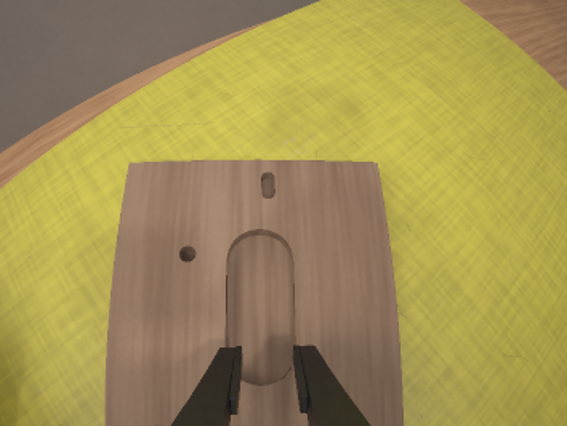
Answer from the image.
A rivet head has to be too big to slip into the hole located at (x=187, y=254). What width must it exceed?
Approx. 0.8 centimeters
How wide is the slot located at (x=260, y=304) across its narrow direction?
Approx. 3.0 centimeters
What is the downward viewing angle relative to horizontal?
Approx. 65°
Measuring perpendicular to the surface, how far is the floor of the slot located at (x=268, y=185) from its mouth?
Approx. 0.7 centimeters
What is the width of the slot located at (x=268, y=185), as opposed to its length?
Approx. 0.7 centimeters
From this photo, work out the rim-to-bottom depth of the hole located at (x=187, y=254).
Approx. 0.8 centimeters
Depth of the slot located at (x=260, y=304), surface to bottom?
Approx. 0.8 centimeters
